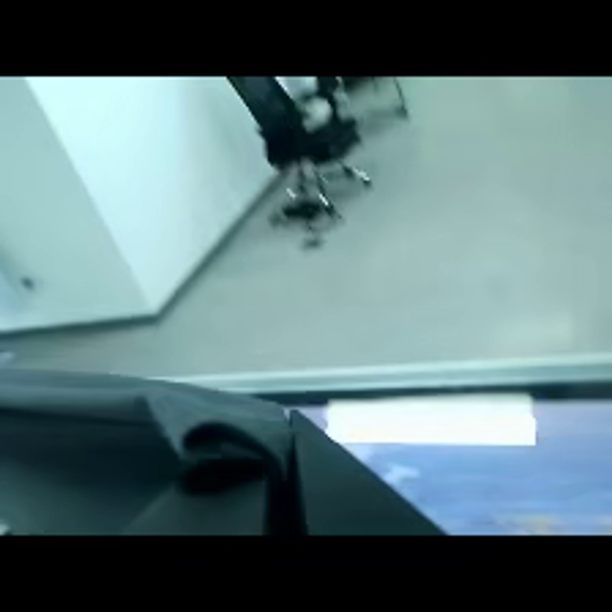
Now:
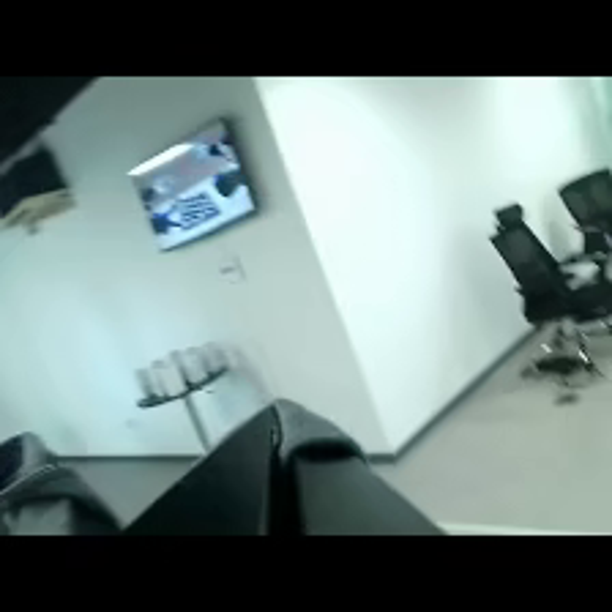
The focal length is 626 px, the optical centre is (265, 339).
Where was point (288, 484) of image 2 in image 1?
on the gripper
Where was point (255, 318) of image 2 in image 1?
out of view
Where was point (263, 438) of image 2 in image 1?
on the gripper
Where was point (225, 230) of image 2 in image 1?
out of view
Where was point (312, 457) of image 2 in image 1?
on the gripper
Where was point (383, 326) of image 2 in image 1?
[130, 181]
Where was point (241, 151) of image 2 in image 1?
out of view
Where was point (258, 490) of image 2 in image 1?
on the gripper
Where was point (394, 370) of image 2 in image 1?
[147, 227]
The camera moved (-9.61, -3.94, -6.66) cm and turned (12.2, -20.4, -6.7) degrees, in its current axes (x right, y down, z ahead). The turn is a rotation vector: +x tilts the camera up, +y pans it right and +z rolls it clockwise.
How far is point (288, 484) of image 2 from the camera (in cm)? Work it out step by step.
Same point in image 1: it moves with the camera, so can't triangulate
Depth ≈ 12.6 cm
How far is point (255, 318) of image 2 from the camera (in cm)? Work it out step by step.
Same point in image 1: out of view, so can't triangulate
Depth ≈ 360.0 cm
